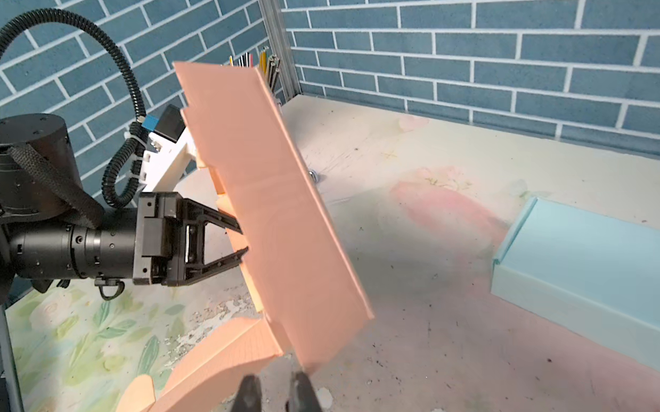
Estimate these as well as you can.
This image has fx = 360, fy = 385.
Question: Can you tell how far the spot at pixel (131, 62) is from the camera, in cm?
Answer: 61.2 cm

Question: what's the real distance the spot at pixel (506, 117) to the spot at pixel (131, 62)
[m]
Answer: 0.658 m

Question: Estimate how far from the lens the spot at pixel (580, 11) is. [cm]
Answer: 48.9 cm

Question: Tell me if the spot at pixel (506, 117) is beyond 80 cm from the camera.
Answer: no

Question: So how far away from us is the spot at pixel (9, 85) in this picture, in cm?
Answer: 48.2 cm

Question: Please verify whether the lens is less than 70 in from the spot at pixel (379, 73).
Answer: yes

